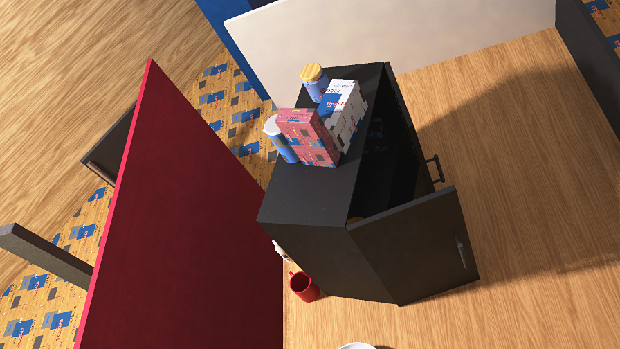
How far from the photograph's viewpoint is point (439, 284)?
4.344ft

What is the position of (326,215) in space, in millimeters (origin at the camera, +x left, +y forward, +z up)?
(-38, 1071, -91)

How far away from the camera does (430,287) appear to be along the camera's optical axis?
1.323 metres

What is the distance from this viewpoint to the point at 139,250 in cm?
148.0

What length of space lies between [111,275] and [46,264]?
144.9 centimetres

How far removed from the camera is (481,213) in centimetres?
145.9

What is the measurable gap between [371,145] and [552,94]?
0.697m

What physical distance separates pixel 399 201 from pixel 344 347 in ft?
1.661

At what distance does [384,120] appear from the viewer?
4.846ft

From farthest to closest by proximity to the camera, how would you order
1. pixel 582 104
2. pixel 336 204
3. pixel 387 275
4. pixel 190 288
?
pixel 190 288
pixel 582 104
pixel 387 275
pixel 336 204

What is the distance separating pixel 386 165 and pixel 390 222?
379mm

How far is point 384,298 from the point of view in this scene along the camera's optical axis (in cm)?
138.4

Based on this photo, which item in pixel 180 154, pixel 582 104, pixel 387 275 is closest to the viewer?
pixel 387 275

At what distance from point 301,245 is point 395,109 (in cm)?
51.7

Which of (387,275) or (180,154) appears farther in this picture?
(180,154)

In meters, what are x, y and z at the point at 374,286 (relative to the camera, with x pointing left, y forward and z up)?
(-0.176, 1.314, -0.308)

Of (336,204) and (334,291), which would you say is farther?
(334,291)

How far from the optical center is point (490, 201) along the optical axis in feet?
4.824

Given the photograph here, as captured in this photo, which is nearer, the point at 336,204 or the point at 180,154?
the point at 336,204

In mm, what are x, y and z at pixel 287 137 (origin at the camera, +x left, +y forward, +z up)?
(51, 1092, 85)

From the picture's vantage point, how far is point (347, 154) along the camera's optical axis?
45.18 inches

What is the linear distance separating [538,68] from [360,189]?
835 millimetres

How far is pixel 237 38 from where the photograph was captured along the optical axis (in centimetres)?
175.1
